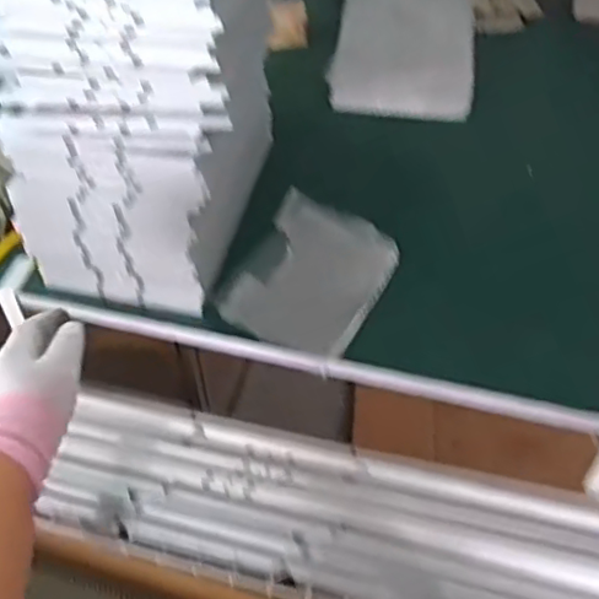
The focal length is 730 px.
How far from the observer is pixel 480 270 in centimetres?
115.0

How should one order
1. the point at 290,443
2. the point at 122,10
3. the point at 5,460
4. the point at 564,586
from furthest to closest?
the point at 290,443 → the point at 564,586 → the point at 122,10 → the point at 5,460

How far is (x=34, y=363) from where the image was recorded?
505 millimetres

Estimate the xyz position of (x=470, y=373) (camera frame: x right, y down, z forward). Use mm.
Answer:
(262, 109, 1156)

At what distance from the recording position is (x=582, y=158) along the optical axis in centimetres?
106.7

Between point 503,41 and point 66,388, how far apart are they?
3.218ft

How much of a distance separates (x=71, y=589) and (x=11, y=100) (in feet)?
1.887

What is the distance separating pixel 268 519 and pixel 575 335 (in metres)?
0.545

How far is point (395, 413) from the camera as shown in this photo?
1473 millimetres

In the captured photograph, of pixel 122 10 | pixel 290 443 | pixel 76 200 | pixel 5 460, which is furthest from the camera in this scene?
pixel 290 443

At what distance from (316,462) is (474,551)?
0.640ft

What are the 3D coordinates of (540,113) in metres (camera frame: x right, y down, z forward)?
(0.365, -0.286, 1.098)

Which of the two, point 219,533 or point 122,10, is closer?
point 122,10

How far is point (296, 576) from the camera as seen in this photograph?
0.841 m

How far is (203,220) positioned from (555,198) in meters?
0.600

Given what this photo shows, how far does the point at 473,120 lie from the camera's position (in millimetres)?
1143

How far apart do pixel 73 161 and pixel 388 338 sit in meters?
0.626

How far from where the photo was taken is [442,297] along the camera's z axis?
116.6cm

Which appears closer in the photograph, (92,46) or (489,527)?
(92,46)

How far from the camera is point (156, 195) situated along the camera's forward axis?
2.338 ft

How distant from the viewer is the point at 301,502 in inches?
34.08

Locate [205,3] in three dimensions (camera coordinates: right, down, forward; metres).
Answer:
(-0.079, -0.249, 0.581)

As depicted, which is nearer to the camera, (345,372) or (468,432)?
(345,372)
